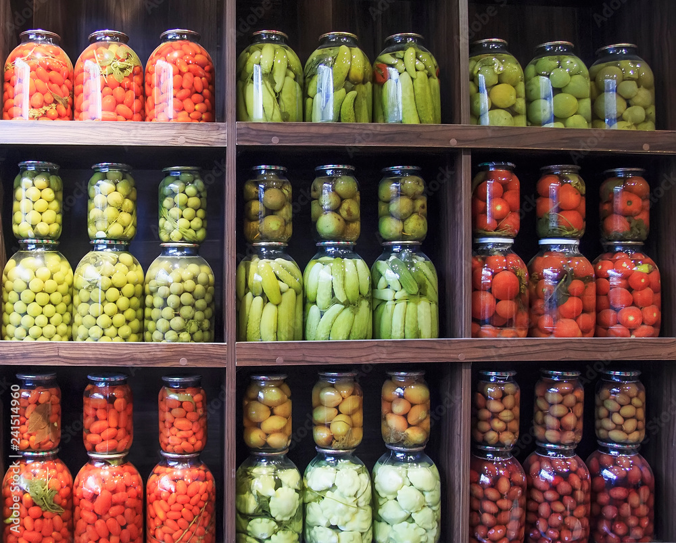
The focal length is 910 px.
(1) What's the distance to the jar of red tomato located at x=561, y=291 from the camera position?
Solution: 219 centimetres
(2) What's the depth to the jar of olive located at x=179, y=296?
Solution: 210 centimetres
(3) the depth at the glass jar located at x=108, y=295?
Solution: 209 centimetres
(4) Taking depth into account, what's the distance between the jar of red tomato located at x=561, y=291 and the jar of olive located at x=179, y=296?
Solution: 91 centimetres
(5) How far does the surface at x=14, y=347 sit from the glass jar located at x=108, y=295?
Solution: 23 centimetres
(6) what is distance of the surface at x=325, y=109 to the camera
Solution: 214 centimetres
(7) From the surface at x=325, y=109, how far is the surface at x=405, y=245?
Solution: 38 centimetres
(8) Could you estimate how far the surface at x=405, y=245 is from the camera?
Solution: 221 centimetres
